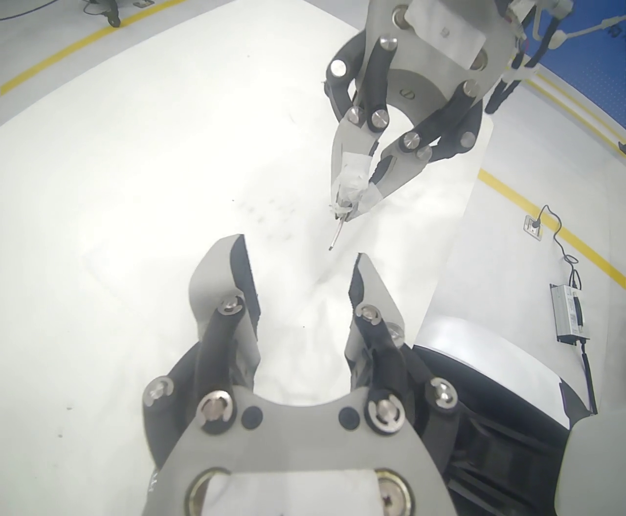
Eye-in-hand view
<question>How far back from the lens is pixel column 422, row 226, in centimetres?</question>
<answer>33.3</answer>
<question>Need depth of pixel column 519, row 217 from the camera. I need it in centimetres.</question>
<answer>126.2</answer>
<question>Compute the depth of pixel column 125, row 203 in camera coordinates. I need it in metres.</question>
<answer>0.260</answer>
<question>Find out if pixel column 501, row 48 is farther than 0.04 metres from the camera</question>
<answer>yes</answer>
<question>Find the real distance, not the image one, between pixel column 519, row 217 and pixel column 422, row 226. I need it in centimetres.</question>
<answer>141.7</answer>
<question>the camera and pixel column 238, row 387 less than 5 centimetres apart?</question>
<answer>no</answer>
